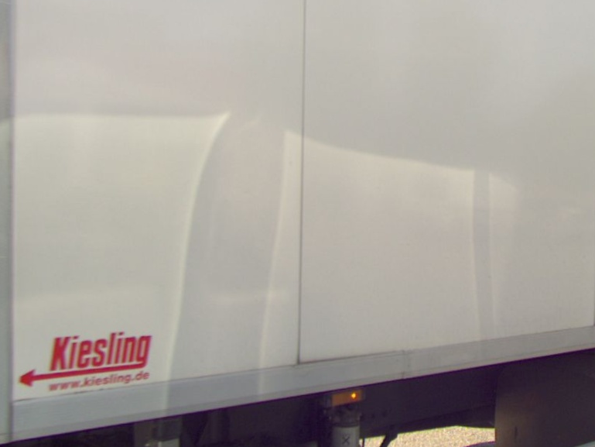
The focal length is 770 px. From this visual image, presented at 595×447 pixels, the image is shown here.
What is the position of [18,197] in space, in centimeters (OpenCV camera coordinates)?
(-53, -5, 158)

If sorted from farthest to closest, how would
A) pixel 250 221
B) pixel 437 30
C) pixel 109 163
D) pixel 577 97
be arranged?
pixel 577 97, pixel 437 30, pixel 250 221, pixel 109 163

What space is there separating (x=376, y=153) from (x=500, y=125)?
1.71 ft

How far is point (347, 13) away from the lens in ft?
6.27

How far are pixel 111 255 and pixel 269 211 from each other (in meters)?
0.45

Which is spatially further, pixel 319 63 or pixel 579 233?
pixel 579 233

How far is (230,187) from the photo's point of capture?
1747 mm

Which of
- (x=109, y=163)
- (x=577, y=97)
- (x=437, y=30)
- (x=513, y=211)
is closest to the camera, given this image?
(x=109, y=163)

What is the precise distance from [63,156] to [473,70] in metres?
1.26

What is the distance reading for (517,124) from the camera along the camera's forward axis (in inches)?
93.5

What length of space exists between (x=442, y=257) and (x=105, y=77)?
953 millimetres

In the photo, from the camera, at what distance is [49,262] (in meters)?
1.57

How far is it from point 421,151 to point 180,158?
68 centimetres

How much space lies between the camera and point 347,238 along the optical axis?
1.91m

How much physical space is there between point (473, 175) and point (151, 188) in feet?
3.10

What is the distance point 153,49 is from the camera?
1.63 m

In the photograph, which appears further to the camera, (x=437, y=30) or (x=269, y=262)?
(x=437, y=30)

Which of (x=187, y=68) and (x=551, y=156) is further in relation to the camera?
(x=551, y=156)

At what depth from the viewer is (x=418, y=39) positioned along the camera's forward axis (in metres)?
2.00

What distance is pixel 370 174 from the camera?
209cm

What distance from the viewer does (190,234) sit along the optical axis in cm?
172

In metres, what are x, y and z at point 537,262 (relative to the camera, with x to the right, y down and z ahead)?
(0.79, 0.12, 2.43)

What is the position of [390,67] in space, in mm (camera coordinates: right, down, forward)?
(240, -382, 1945)
